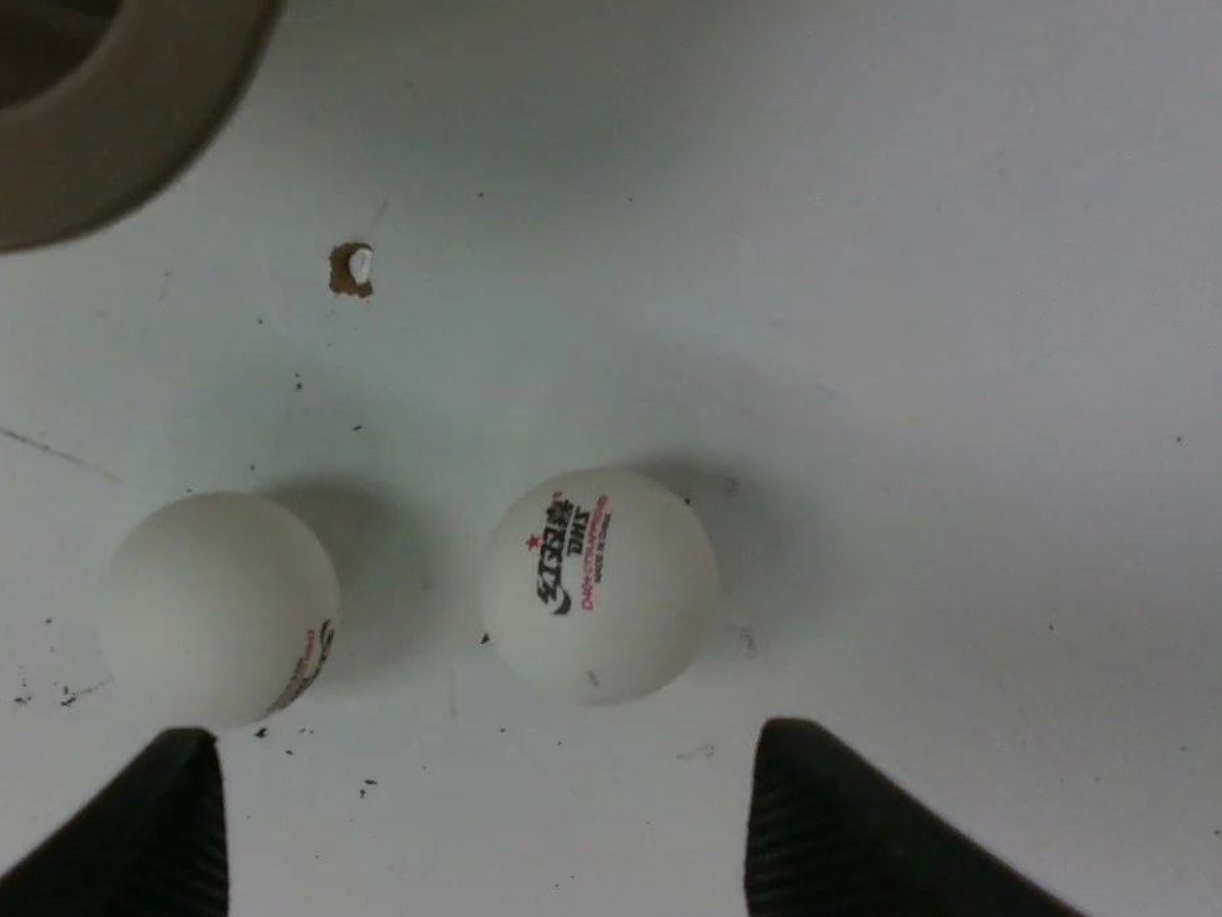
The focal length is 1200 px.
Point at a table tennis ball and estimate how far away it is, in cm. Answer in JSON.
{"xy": [601, 560], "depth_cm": 18.6}
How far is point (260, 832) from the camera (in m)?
0.23
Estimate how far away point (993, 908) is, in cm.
8.1
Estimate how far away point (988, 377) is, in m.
0.22
